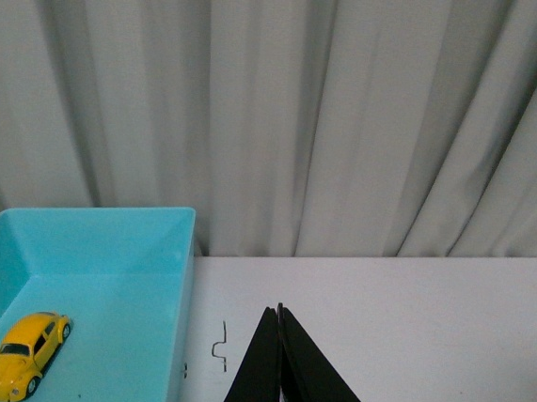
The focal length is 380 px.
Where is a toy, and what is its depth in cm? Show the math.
Position in the image: (27, 349)
Edge pixels: (1, 343), (45, 369)
Size in the image = sqrt((45 - 1)^2 + (369 - 343)^2) = 51 px
Real size: about 4.9 cm
Depth = focal length * real size / size in the image = 380 * 4.9 / 51 = 36.5 cm
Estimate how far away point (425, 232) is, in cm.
53.5
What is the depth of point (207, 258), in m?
0.551
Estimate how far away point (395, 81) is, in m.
0.402
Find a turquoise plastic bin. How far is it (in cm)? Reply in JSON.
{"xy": [111, 268], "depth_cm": 50.1}
